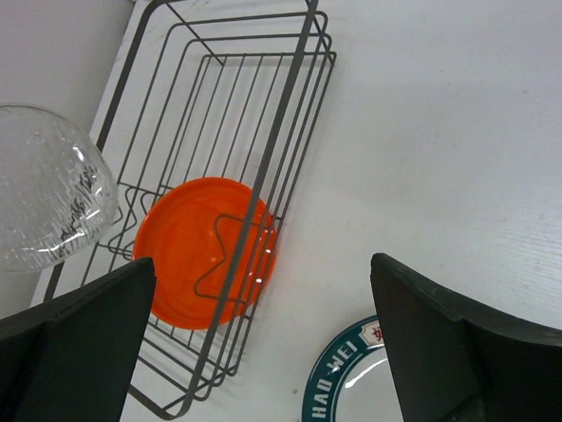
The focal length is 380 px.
If this photo were rotated 180 degrees, would the orange plate at 190,231 end up left of centre?
Answer: no
With sorted(objs, key=lambda o: -o.x), would the orange plate at 190,231 appear before or after a detection at the image's centre column?
Answer: after
